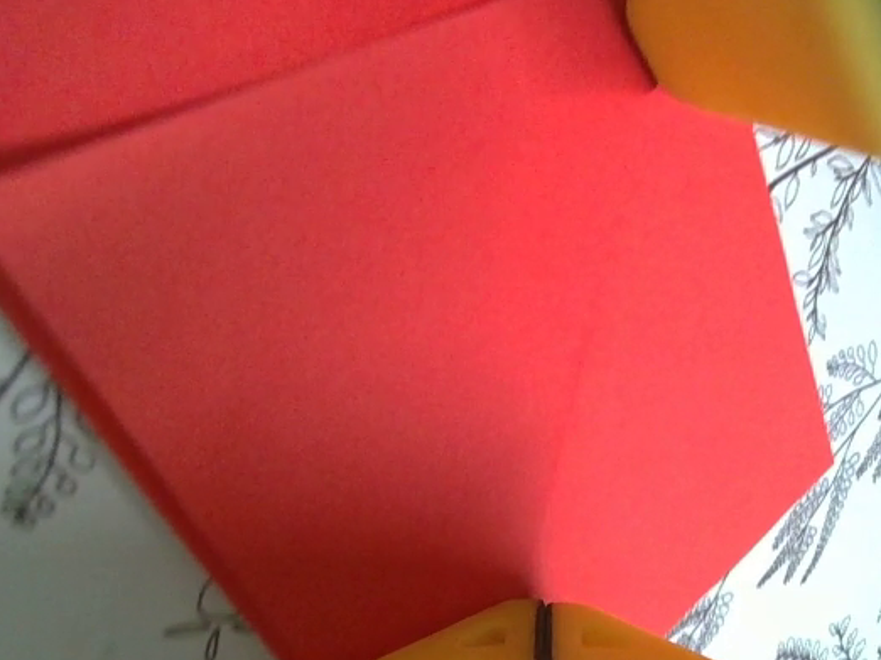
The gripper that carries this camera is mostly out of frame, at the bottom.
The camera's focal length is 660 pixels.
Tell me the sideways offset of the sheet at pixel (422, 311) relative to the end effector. left by 1.4 centimetres
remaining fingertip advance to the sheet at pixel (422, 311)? roughly 0.5 centimetres
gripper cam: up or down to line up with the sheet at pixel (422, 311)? up
